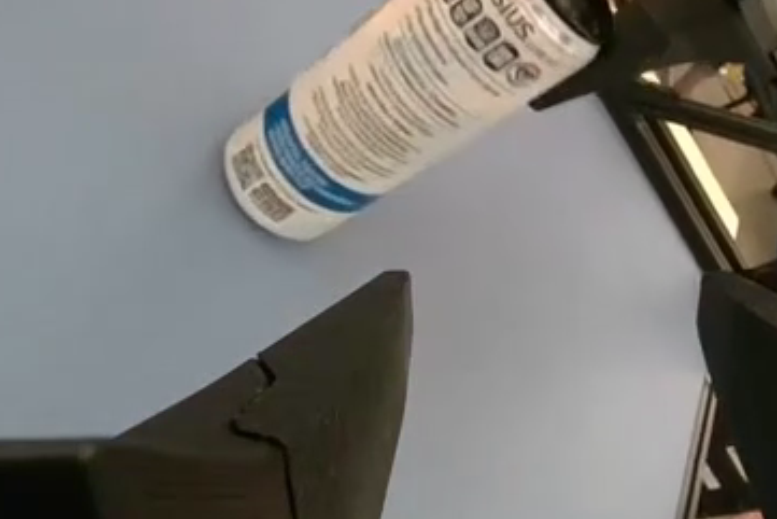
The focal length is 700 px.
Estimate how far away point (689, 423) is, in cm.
52.4
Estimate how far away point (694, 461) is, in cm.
49.7
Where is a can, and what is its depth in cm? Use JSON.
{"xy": [483, 33], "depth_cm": 21.1}
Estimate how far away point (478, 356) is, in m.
0.359
